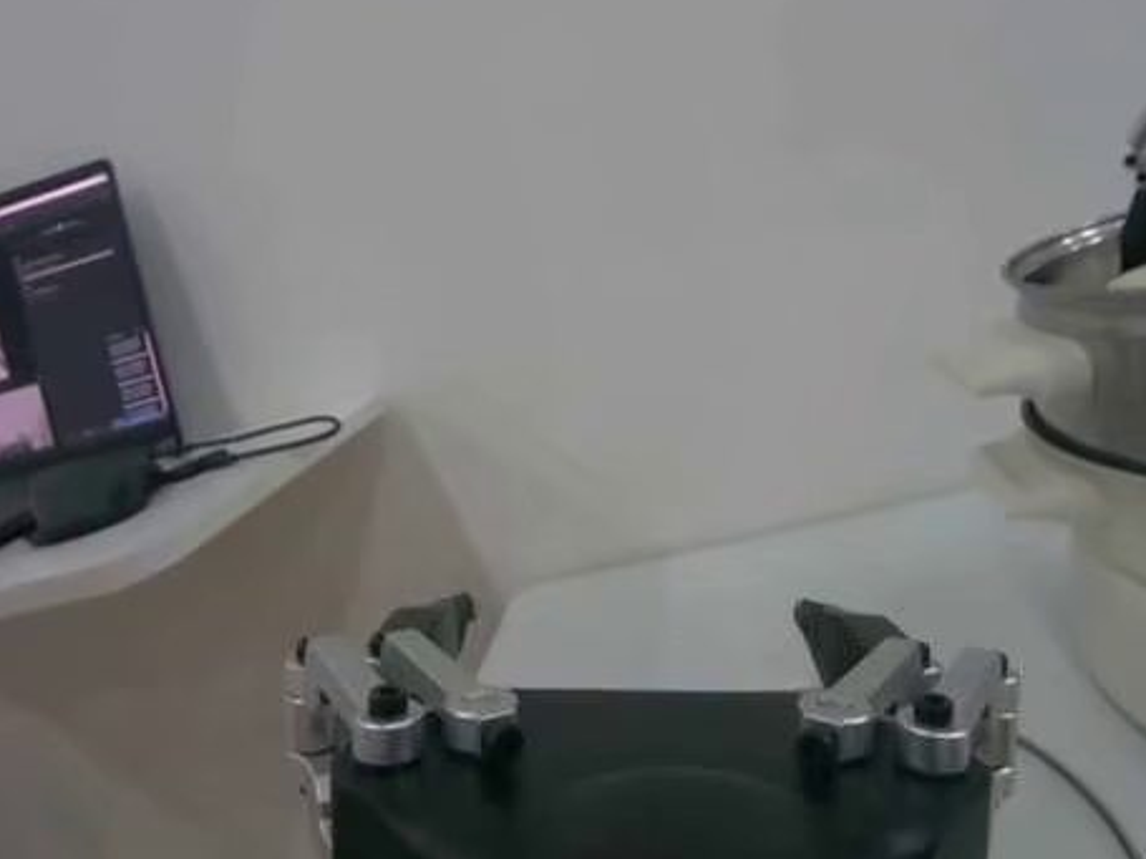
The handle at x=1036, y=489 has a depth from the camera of thirty-eight centimetres.
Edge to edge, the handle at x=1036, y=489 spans three centimetres.
